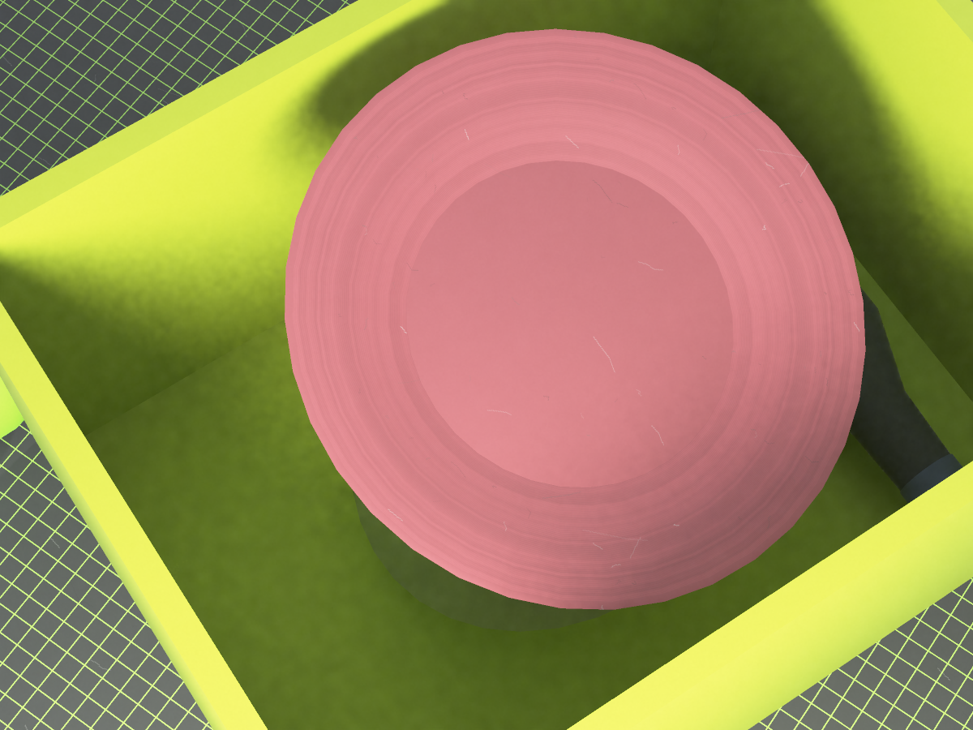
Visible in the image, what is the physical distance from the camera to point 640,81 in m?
0.821

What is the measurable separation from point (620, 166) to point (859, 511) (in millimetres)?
234

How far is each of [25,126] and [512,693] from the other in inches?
15.13

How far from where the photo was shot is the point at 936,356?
38.83 inches

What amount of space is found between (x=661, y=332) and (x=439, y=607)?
0.544ft

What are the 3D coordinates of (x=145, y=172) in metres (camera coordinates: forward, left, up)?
(0.795, 0.134, 0.076)

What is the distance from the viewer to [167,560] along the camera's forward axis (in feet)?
3.089

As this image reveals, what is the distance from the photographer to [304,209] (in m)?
0.773

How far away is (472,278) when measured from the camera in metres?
0.799

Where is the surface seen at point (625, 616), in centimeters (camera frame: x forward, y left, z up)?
(93.4, -6.4, -11.6)

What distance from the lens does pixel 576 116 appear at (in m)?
0.819

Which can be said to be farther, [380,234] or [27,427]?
[27,427]

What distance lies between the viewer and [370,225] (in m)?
0.787

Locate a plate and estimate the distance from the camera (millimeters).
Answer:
(575,319), 805 millimeters

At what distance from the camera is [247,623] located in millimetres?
930

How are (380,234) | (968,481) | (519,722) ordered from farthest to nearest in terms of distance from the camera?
1. (519,722)
2. (380,234)
3. (968,481)

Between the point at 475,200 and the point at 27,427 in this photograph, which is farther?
the point at 27,427

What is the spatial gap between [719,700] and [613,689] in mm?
152
